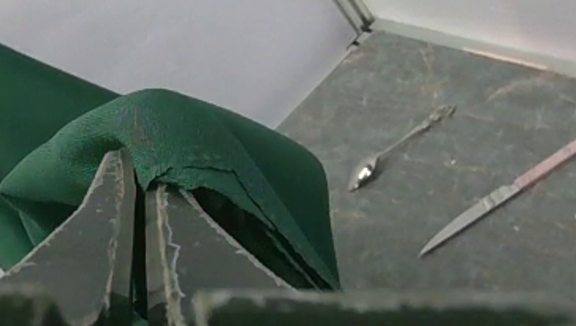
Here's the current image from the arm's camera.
depth to the knife at (519, 184) = 0.758 metres
depth to point (442, 209) = 0.791 metres
true distance point (442, 209) to the knife at (519, 184) = 0.081 metres
3D dist point (477, 284) to point (192, 43) = 0.542 metres
d(point (459, 62), point (554, 208)) = 0.276 metres
